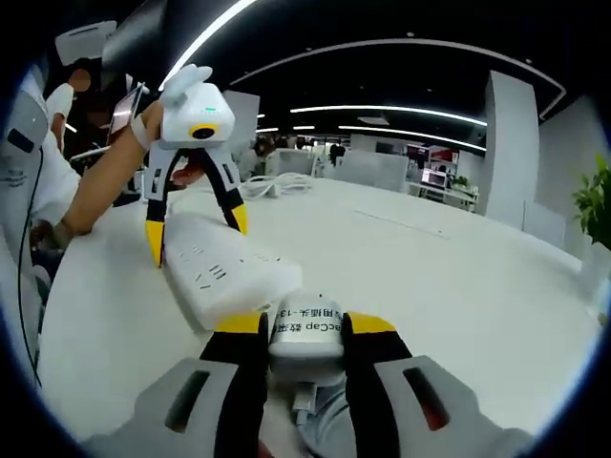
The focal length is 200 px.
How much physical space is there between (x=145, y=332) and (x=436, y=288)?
0.260 m

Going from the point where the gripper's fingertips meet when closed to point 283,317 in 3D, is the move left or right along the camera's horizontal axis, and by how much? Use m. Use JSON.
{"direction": "left", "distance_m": 0.022}

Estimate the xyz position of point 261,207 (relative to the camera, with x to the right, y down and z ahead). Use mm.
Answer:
(-92, -44, 420)

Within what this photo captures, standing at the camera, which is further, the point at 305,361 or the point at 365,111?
the point at 365,111

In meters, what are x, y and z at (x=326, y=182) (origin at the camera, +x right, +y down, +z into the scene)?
(0.109, -0.220, 0.951)

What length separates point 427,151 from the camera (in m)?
3.991

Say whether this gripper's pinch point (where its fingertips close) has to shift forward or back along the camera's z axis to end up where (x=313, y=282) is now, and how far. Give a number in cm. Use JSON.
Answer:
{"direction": "forward", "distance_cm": 5.3}

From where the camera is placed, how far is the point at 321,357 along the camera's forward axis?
7.3cm

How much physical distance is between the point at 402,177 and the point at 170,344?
117.7 centimetres

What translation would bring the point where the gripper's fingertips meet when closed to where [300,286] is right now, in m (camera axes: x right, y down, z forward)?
(-0.015, -0.004, 0.045)

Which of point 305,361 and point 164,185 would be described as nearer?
point 305,361

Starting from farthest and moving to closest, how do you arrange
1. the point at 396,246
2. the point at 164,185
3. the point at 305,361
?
the point at 396,246 → the point at 164,185 → the point at 305,361

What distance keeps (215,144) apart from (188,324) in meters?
0.183

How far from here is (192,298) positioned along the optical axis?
117 mm

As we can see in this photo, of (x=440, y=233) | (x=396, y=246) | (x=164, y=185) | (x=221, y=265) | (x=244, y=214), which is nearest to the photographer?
(x=221, y=265)

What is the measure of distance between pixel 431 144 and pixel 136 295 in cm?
570.9

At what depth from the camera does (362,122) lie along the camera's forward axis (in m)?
4.507

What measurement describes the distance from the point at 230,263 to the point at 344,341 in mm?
98

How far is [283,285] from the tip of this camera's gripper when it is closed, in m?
0.041

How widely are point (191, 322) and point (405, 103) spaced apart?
4.892m

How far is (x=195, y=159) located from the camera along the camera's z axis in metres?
0.215

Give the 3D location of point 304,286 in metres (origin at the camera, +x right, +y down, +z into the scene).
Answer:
(0.000, 0.052, 0.174)

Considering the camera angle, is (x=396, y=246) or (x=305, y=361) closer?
(x=305, y=361)

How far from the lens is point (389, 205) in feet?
1.850

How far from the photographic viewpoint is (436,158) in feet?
13.058

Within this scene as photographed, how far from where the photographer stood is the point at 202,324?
110 millimetres

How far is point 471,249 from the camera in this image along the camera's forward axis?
27.8cm
